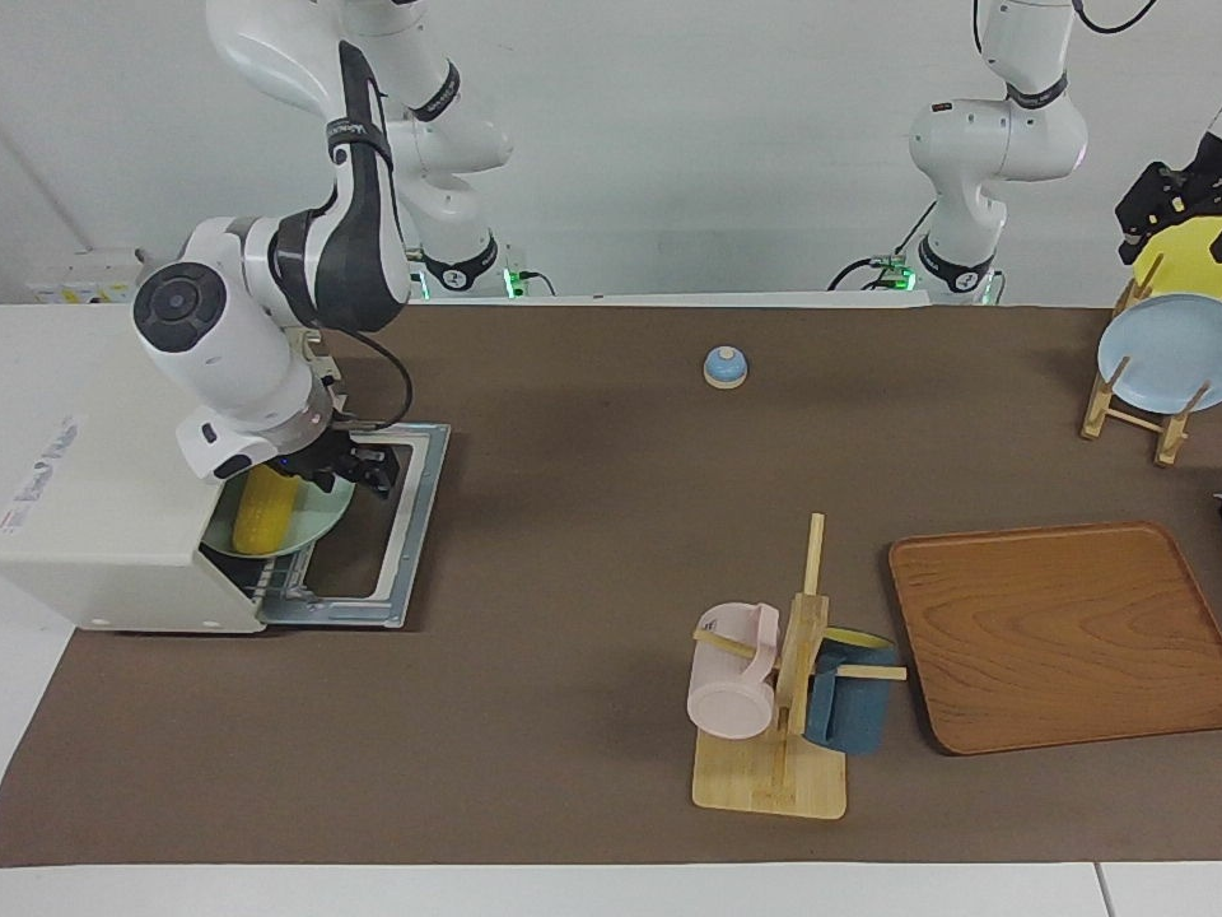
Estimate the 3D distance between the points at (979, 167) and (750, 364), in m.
0.436
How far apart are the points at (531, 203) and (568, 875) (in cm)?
146.3
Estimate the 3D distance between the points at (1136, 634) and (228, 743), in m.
1.034
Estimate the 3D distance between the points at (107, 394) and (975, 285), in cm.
123.3
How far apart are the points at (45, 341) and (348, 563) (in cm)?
65.5
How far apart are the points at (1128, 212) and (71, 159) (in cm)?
201.9
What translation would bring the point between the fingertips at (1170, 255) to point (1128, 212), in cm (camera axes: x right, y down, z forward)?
-6.7, -2.6, -5.0
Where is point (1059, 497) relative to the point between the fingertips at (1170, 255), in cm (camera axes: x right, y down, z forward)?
2.7, 24.6, 29.4
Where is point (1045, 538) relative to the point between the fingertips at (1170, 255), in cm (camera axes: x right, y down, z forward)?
-1.1, 29.6, 25.0
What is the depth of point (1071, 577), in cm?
97.0
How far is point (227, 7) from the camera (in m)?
0.662
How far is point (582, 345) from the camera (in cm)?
119.8
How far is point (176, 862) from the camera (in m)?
0.775
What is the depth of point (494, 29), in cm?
148.8
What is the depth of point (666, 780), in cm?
83.0
